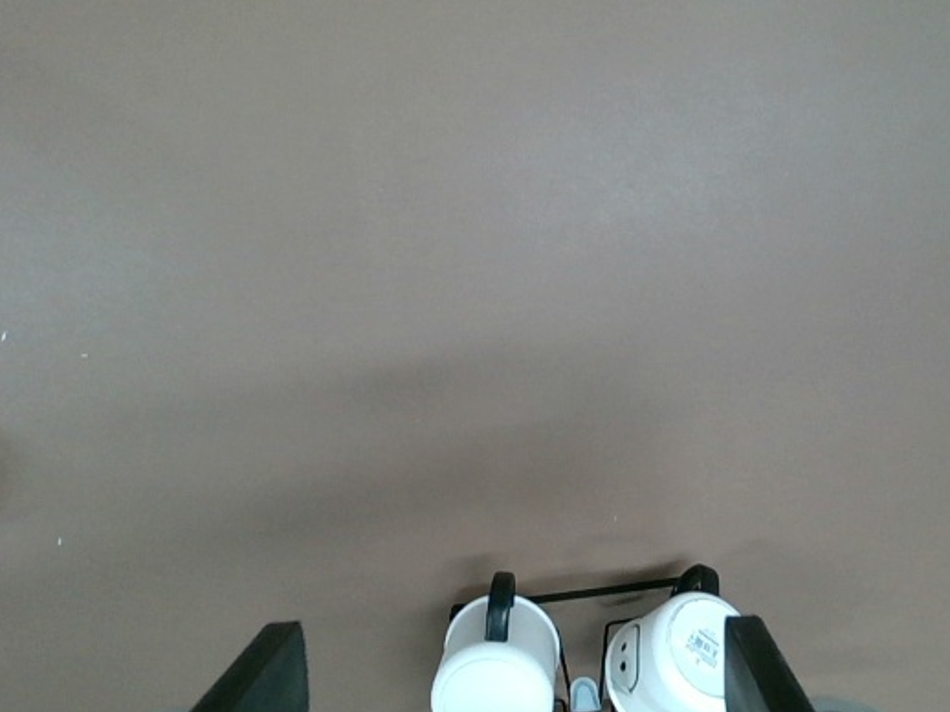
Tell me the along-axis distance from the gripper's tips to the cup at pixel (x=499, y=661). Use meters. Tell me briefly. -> Something like 0.251 meters.
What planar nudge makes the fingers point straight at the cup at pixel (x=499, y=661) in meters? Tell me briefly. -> Go 0.026 meters to the left and 0.146 meters down.
